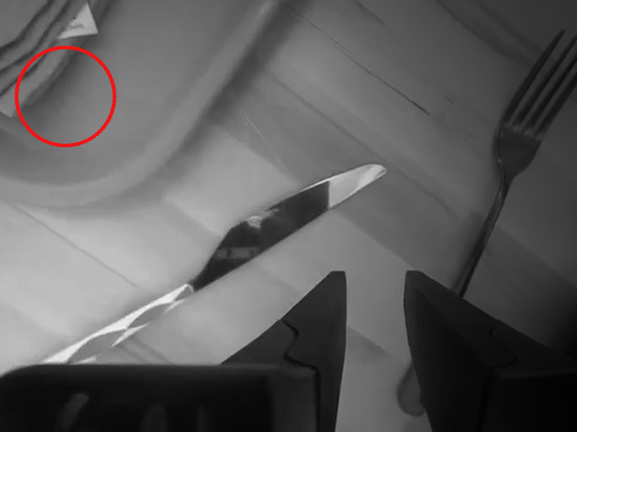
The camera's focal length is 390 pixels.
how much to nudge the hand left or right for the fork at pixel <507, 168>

right 7.7 centimetres

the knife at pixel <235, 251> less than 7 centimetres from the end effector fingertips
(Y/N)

N

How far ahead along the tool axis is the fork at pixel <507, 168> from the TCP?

10.3 centimetres

